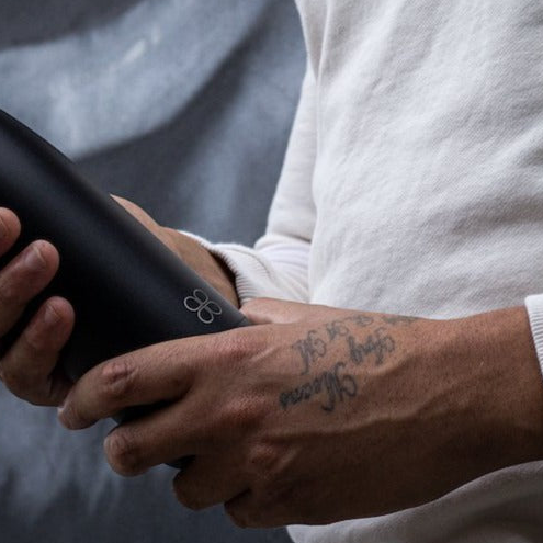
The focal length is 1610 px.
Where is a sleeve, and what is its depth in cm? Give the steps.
Location: (284, 219)
Edges: (260, 296), (310, 68)
Apparent size = sqrt((310 - 260)^2 + (296 - 68)^2) = 233 px
Physical size ≈ 12.0 cm
Depth = focal length * physical size / apparent size = 1610 * 12.0 / 233 = 82.9 cm
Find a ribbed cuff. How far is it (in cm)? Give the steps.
Location: (240, 268)
Edges: (181, 230), (269, 294)
Apparent size = sqrt((269 - 181)^2 + (294 - 230)^2) = 109 px
Physical size ≈ 5.1 cm
Depth = focal length * physical size / apparent size = 1610 * 5.1 / 109 = 75.3 cm
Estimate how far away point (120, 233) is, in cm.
63.0
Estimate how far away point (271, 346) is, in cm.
59.1
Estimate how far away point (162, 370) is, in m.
0.588
